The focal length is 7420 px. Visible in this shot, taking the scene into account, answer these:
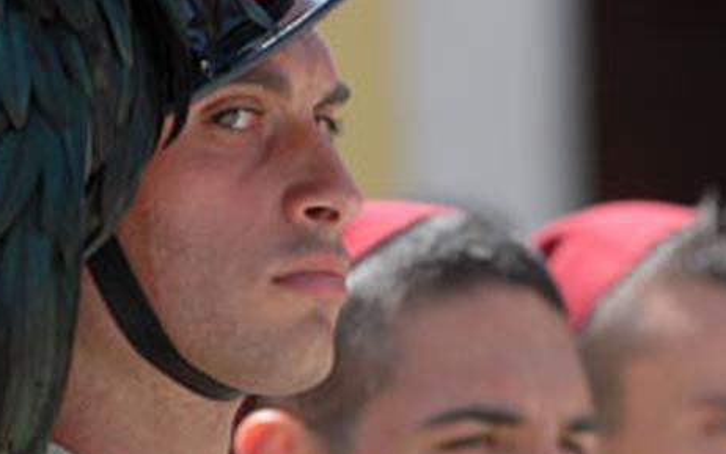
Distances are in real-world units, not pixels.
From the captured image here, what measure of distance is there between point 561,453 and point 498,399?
12 cm

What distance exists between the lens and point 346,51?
1652 centimetres

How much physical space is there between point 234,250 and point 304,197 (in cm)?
9

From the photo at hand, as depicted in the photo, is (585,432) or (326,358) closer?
(326,358)

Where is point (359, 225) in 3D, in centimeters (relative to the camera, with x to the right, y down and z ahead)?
(0, 0, 945)

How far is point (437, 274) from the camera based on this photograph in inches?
364

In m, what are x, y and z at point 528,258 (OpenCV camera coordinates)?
(0.21, 0.04, 9.53)

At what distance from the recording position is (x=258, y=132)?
20.4 feet

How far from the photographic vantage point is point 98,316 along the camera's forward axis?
19.9 feet

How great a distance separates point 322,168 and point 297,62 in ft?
0.41

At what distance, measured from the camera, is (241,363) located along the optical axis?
6.08 m

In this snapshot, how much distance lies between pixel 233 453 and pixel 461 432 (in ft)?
1.03

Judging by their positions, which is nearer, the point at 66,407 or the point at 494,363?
the point at 66,407

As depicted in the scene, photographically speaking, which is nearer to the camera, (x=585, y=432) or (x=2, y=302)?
(x=2, y=302)

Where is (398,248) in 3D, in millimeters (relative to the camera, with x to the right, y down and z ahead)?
(44, 28, 9299)

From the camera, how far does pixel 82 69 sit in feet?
18.1

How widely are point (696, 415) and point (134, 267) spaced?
5.00 metres

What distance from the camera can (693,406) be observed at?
36.3 feet

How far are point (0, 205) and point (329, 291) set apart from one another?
801mm

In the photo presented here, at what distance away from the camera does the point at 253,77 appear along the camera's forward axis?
20.4 ft

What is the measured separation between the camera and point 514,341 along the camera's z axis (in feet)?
30.2
